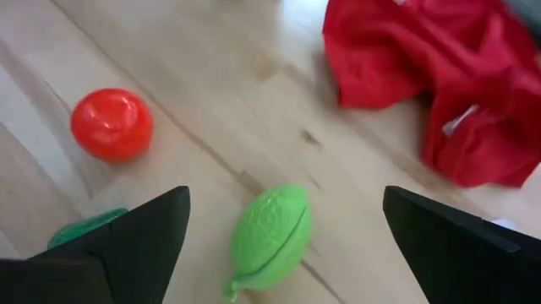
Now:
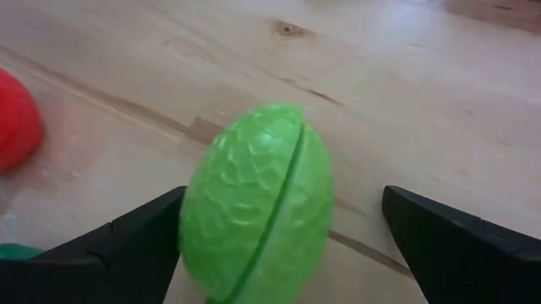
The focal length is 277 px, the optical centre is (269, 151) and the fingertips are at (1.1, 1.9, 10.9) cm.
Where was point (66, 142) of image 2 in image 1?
[159, 154]
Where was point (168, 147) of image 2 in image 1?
[222, 180]
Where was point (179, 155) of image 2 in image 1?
[227, 188]
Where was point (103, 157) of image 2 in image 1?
[180, 172]
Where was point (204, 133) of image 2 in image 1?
[246, 181]
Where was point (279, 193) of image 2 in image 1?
[290, 233]
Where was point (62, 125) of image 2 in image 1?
[160, 142]
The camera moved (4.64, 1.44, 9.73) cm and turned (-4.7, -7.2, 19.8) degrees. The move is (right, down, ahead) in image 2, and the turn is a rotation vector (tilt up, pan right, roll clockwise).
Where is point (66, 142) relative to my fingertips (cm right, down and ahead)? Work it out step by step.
Same point in image 1: (159, 154)
Lens distortion: small
With the camera's turn undone = (159, 154) rotated by (4.7, 7.2, -19.8) degrees = (200, 162)
Parallax in x = 200 - 66 = 134 px
Pixels from centre = 200 - 269 = -69 px
Depth = (focal length * move right - pixels from centre * move ahead) / parallax = (277 * 4.64 - (-69) * 9.73) / 134 = (1285.28 - (-671.37)) / 134 = 1956.65 / 134 = 14.6 cm
Right of the camera = (x - centre x) * depth / focal length = (66 - 269) * 14.6 / 277 = -10.7 cm
Down from the camera = (y - centre y) * depth / focal length = (142 - 151) * 14.6 / 277 = -0.5 cm
Offset = (right, down, depth) - fingertips = (-10.7, -0.5, 14.6) - (1.1, 1.9, 10.9) = (-11.8, -2.4, 3.7) cm
Between the fingers? no
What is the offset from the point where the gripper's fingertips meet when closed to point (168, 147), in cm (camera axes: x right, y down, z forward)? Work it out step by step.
Same point in image 1: (222, 180)
Lens distortion: small
With the camera's turn undone = (222, 180) rotated by (4.7, 7.2, -19.8) degrees = (265, 165)
Parallax in x = 265 - 168 = 97 px
Pixels from centre = 265 - 269 = -4 px
Depth = (focal length * move right - pixels from centre * move ahead) / parallax = (277 * 4.64 - (-4) * 9.73) / 97 = (1285.28 - (-38.92)) / 97 = 1324.2 / 97 = 13.7 cm
Right of the camera = (x - centre x) * depth / focal length = (168 - 269) * 13.7 / 277 = -5.0 cm
Down from the camera = (y - centre y) * depth / focal length = (147 - 151) * 13.7 / 277 = -0.2 cm
Offset = (right, down, depth) - fingertips = (-5.0, -0.2, 13.7) - (1.1, 1.9, 10.9) = (-6.1, -2.1, 2.8) cm
Between the fingers? no
